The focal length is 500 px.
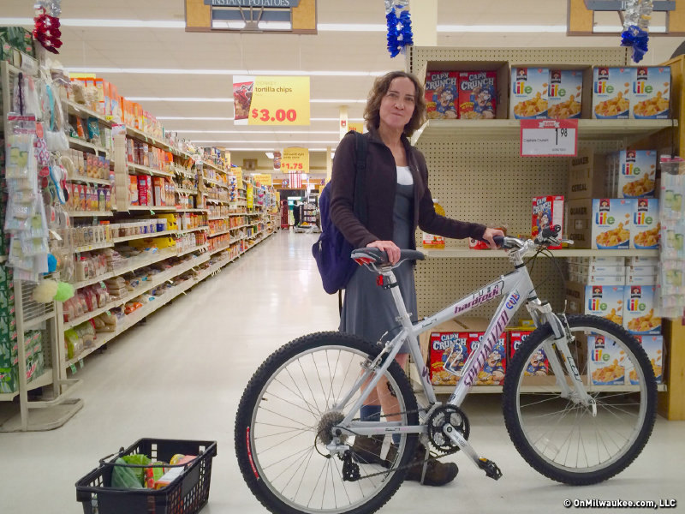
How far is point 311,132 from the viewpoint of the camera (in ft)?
57.5

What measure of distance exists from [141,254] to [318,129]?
12585 millimetres

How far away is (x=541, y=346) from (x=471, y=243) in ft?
3.27

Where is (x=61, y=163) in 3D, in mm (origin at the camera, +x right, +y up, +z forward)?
(-1731, 577, 3092)

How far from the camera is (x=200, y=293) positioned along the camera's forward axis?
713 cm

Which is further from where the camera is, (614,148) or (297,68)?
(297,68)

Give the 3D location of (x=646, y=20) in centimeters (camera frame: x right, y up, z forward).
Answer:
(176, 136, 290)

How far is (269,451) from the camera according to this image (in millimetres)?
2354

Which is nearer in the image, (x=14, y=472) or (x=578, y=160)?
(x=14, y=472)

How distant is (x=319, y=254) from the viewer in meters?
2.12

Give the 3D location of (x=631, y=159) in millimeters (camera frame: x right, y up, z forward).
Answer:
(1564, 526, 2719)

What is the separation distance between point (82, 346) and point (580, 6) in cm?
530

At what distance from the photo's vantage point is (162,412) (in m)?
2.88

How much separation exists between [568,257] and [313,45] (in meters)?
6.73

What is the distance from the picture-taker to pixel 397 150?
210cm

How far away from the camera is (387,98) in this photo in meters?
1.99

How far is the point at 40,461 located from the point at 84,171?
2139mm

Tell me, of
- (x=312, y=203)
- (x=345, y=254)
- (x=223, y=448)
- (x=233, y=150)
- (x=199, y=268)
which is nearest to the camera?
(x=345, y=254)

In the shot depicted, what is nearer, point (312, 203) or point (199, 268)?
point (199, 268)

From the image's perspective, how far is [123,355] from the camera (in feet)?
13.4

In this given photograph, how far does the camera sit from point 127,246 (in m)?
5.28

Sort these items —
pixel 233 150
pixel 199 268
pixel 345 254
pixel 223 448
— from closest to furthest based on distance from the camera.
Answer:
pixel 345 254, pixel 223 448, pixel 199 268, pixel 233 150

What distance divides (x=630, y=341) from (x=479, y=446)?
2.80 feet
